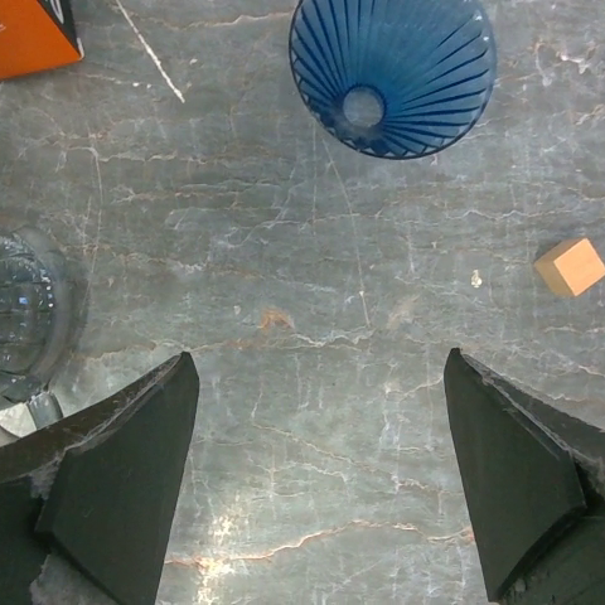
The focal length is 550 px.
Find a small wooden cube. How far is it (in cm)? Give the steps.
Location: (571, 267)
Edge pixels: (547, 284), (595, 252)
Size in the image = sqrt((595 - 547)^2 + (284 - 252)^2) = 58 px
Physical size ≈ 3.2 cm
Distance from the camera = focal length * physical size / size in the image = 550 * 3.2 / 58 = 30.3 cm
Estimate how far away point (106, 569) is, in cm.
8.8
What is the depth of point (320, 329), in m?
0.32
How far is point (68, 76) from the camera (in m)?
0.30
